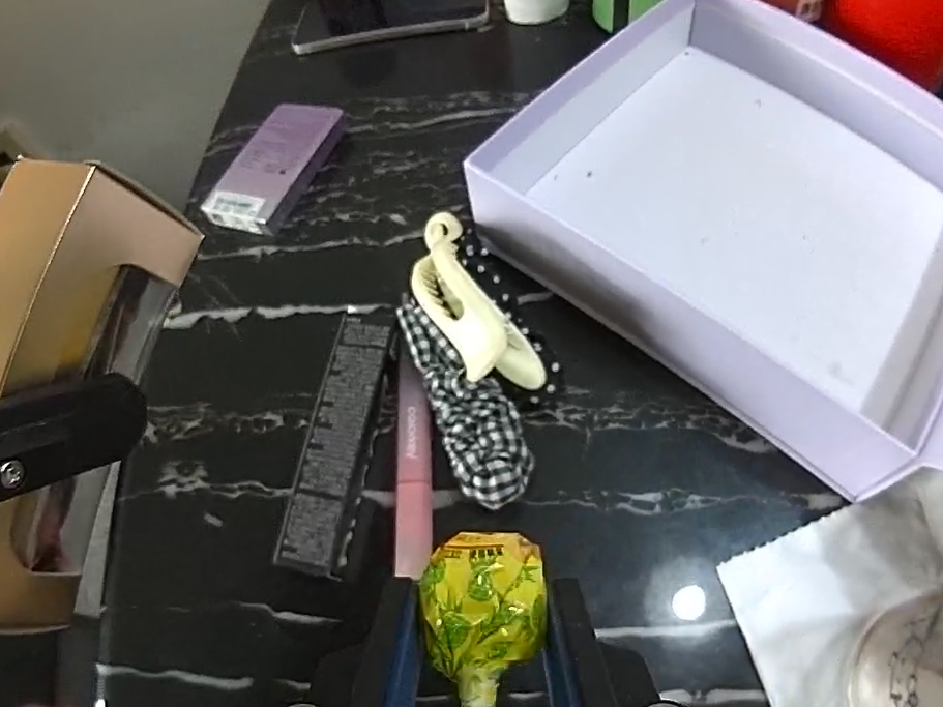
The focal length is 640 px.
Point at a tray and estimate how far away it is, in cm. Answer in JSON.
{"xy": [744, 207], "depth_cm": 29.7}
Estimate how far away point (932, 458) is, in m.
0.18
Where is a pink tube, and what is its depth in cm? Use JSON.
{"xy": [411, 468], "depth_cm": 25.7}
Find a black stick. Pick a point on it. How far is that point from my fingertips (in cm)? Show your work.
Where the fingertips would meet: pixel (488, 603), depth ≈ 12.9 cm
Black stick: pixel (335, 435), depth ≈ 26.0 cm
Forward = object depth - fingertip depth = 26.0 - 12.9 = 13.1 cm
Right of the fingertips ≈ -6.2 cm
Down from the fingertips ≈ -3.3 cm
Total distance = sqrt(forward^2 + right^2 + down^2) = sqrt(13.1^2 + (-6.2)^2 + (-3.3)^2) = 14.9 cm
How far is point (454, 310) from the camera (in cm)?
25.4
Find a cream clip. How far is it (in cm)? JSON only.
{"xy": [470, 312], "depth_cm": 24.5}
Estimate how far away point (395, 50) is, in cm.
37.8
